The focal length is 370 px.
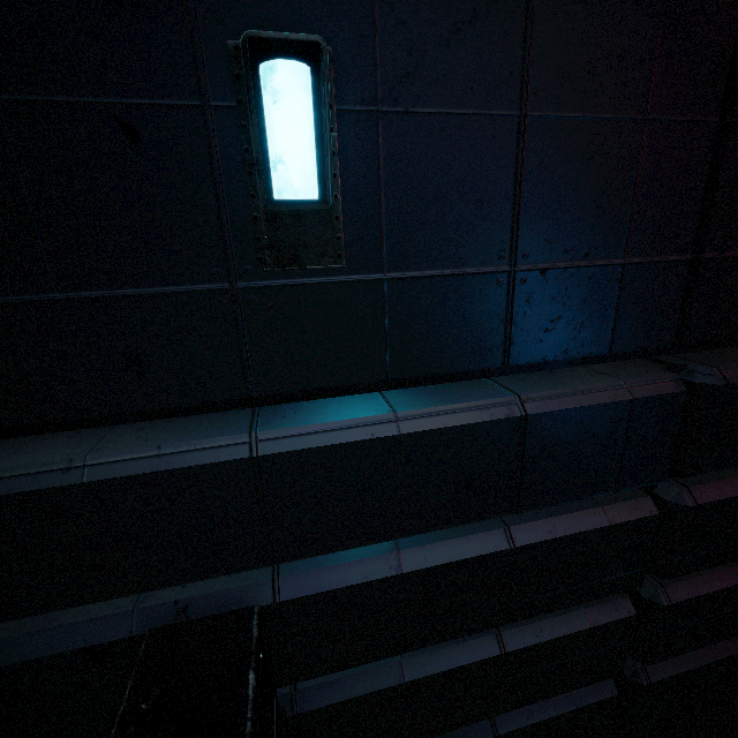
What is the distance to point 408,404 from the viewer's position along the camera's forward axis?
2.13m

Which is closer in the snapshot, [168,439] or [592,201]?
[168,439]

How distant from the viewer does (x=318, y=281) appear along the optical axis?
1865 millimetres

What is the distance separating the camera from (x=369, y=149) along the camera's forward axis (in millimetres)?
1746

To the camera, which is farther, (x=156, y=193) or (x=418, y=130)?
(x=418, y=130)

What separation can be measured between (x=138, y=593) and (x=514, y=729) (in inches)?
125

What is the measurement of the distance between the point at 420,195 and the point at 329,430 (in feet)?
4.22

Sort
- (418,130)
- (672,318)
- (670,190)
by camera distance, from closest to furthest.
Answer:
1. (418,130)
2. (670,190)
3. (672,318)

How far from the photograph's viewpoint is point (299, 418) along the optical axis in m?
2.02

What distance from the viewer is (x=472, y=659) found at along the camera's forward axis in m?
2.65

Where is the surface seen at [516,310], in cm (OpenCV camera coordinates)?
(86, -34, 216)

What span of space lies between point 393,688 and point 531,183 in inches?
130

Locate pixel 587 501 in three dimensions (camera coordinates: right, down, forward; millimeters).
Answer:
(1585, 957, 2676)

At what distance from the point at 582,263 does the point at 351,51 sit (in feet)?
5.39

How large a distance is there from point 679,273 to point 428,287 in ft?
5.59

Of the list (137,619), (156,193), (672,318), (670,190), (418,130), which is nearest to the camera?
(156,193)

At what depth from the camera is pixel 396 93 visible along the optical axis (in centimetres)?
171

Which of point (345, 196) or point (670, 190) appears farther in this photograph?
point (670, 190)

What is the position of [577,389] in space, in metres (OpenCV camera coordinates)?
(1.27, 0.12, 2.26)

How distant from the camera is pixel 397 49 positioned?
1.66 meters

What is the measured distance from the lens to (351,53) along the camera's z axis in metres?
1.62

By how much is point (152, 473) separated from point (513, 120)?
247cm

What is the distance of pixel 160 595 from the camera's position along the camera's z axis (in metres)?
2.08
